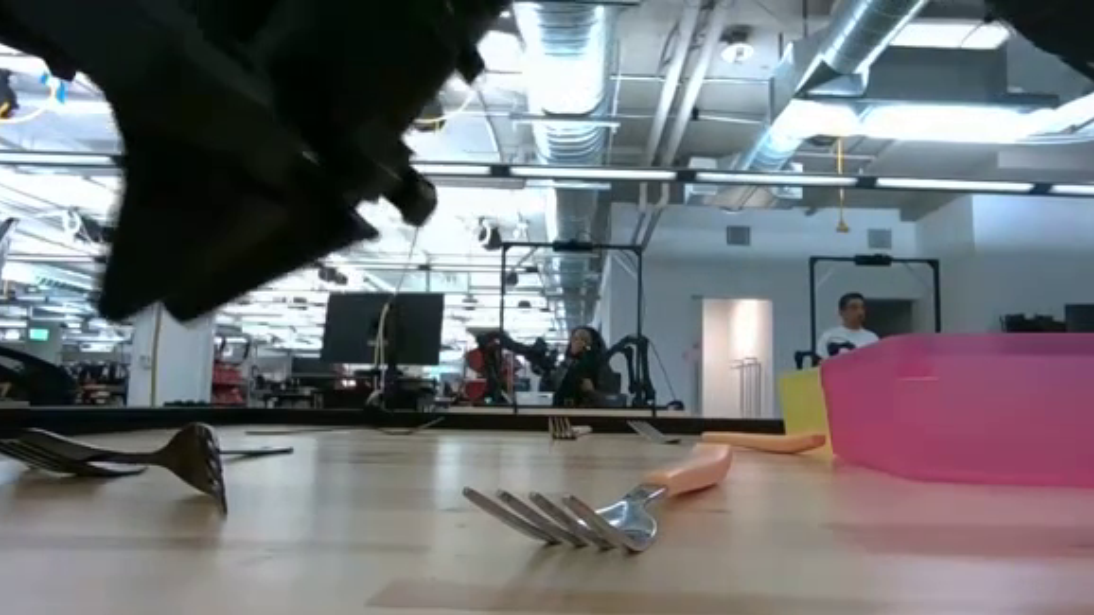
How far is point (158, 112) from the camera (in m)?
0.124
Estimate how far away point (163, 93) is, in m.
0.123
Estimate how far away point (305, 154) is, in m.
0.241
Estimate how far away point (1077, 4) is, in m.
0.307
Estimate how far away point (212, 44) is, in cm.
12.5
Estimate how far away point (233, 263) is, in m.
0.236
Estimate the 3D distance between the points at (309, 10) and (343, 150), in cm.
4.5
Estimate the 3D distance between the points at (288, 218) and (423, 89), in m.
0.077
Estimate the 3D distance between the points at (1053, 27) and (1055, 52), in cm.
1.7
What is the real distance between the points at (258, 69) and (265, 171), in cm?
4.5
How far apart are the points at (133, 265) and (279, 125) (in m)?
0.081
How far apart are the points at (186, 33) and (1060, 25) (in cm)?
39.2
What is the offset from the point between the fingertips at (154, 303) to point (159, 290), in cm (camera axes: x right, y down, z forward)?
1.7, -0.3, -2.1
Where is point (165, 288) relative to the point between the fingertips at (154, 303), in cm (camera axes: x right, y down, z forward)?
1.9, -0.4, -2.2
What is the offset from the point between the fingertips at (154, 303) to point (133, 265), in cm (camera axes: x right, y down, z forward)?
1.3, -1.0, -2.8
